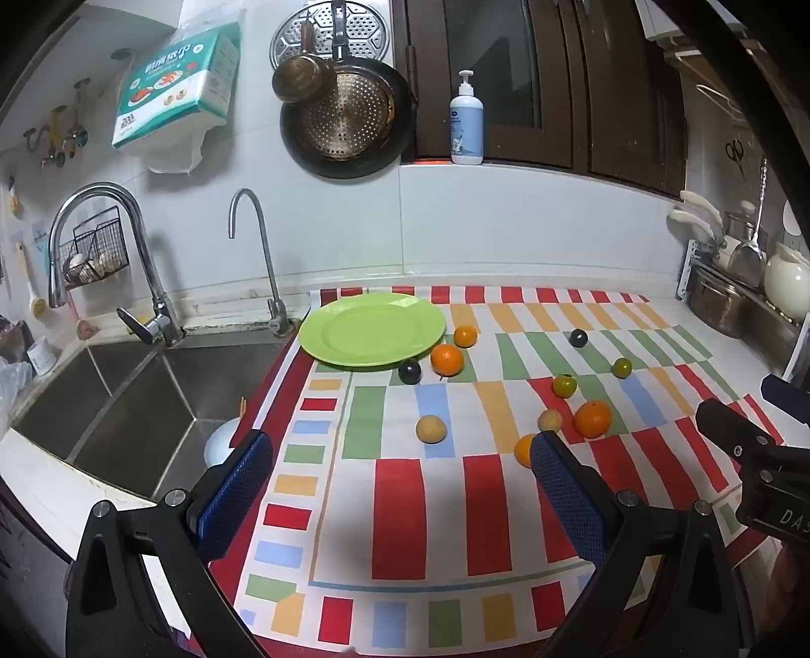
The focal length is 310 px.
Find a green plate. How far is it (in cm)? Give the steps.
Pixel: (375, 327)
Opposite edges: (299, 335), (445, 324)
Apparent size = sqrt((445 - 299)^2 + (335 - 324)^2) = 146 px
Physical size: about 21.4 cm
Distance from the camera = focal length * physical size / apparent size = 310 * 21.4 / 146 = 45.4 cm
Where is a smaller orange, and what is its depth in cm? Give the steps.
Pixel: (445, 357)
Opposite edges: (430, 360), (463, 360)
Apparent size = 463 - 430 = 33 px
Physical size: about 3.9 cm
Distance from the camera = focal length * physical size / apparent size = 310 * 3.9 / 33 = 36.6 cm
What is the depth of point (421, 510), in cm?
22.6
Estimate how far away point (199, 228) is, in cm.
50.1
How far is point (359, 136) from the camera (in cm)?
40.1
